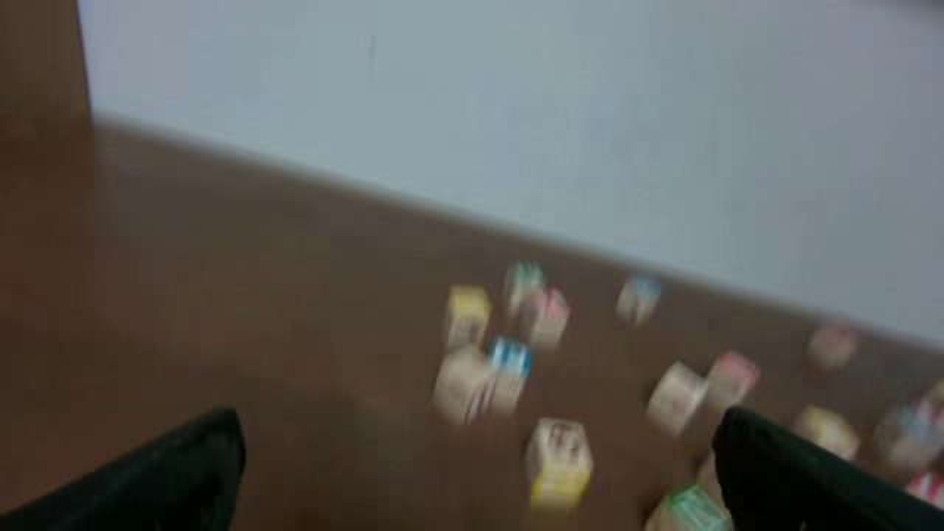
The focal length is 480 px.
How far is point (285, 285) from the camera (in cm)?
40.8
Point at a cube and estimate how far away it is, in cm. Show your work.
Position in the image: (558, 462)
Opposite edges: (525, 463), (592, 463)
Size in pixels = 592 - 525 = 67 px
Physical size ~ 4.0 cm
Distance from the camera = focal length * physical size / size in pixels = 480 * 4.0 / 67 = 28.7 cm
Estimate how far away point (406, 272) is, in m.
0.475
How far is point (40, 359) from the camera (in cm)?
28.6
